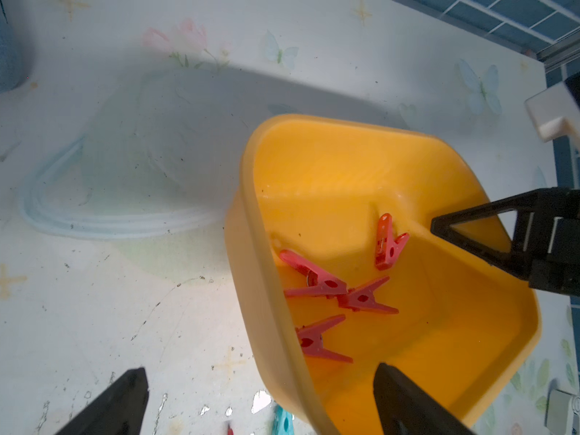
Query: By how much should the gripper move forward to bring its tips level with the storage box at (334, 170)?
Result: about 13.0 cm
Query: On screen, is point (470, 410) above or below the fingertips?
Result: below
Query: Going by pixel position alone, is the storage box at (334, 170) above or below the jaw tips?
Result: above
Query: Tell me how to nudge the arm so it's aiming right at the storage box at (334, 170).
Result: right by 5.9 cm and up by 4.1 cm
